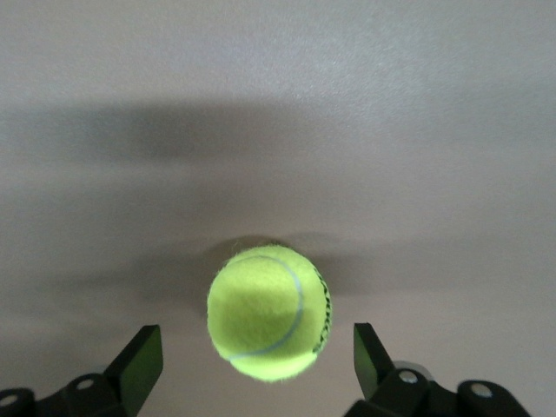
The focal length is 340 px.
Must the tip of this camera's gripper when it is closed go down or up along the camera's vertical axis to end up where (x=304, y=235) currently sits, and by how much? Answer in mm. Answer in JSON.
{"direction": "up", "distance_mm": 44}

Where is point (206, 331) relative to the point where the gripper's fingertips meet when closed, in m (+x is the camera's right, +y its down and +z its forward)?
(-0.037, 0.019, 0.054)

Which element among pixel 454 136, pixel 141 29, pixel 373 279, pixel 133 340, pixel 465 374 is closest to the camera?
pixel 133 340

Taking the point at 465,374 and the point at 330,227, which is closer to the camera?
the point at 330,227

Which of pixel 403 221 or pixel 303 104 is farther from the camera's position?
pixel 403 221

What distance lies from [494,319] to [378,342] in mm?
143

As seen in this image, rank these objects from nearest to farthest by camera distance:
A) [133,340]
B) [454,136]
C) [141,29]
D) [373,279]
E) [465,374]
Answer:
[133,340] → [141,29] → [454,136] → [373,279] → [465,374]

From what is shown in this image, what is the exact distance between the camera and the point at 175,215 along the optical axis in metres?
0.193

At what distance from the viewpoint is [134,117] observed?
0.578ft

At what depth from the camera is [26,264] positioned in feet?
0.651

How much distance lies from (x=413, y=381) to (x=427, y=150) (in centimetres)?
12.9

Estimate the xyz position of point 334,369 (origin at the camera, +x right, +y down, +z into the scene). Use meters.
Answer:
(0.038, 0.110, 0.231)

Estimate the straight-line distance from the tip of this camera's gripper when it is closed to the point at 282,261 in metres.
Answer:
0.037

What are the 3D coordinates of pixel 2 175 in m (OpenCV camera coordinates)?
(-0.152, -0.019, 0.182)

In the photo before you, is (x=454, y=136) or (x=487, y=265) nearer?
(x=454, y=136)

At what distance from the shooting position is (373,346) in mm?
128

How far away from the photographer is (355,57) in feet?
0.565

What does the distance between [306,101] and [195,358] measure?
17.8 cm

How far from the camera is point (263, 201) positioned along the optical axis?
19.3 cm

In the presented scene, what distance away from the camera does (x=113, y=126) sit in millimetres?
177

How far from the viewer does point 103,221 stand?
7.58 inches

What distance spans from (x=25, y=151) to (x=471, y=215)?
0.255 metres

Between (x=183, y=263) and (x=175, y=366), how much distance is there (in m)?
0.077

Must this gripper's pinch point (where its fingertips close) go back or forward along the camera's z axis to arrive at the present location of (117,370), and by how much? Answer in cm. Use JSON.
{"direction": "back", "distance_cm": 4.9}

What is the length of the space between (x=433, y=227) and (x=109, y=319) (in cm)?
20.9

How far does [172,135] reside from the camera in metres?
0.180

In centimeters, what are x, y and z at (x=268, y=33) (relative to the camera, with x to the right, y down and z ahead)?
(-0.6, -8.8, 16.7)
